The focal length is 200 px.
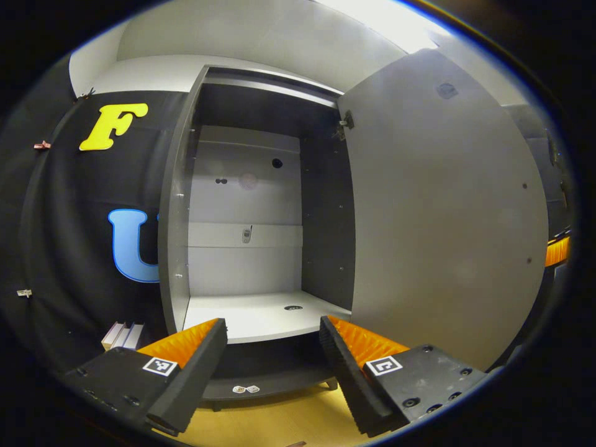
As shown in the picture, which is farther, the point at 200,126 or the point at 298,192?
the point at 298,192

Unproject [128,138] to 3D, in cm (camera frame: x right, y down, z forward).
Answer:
(-67.3, -41.1, 51.7)

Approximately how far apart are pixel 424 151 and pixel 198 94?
43.4 cm

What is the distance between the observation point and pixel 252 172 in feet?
1.953

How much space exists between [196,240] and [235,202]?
0.171 metres

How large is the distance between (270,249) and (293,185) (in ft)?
0.835

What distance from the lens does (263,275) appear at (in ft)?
1.901

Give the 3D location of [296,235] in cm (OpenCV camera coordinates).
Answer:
(-0.4, 4.4, 63.4)

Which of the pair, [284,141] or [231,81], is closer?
[231,81]

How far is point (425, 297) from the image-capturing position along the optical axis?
241 mm

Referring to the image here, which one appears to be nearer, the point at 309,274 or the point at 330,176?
the point at 330,176

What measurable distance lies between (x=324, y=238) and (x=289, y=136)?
445 mm

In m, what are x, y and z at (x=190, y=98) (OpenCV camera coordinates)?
(-0.183, -0.263, 0.254)

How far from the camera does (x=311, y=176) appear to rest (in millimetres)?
594

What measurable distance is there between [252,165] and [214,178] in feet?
0.433

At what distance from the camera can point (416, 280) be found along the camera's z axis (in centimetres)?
26.3

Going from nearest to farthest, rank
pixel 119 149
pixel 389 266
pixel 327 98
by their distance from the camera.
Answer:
pixel 389 266 → pixel 327 98 → pixel 119 149

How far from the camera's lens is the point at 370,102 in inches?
13.07

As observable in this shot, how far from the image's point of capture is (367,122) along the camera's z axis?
0.351m

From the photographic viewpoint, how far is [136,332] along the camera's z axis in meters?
0.299

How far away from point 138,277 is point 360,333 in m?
0.725

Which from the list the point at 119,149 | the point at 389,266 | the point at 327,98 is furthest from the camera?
the point at 119,149

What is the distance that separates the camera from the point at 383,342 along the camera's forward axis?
0.099 meters
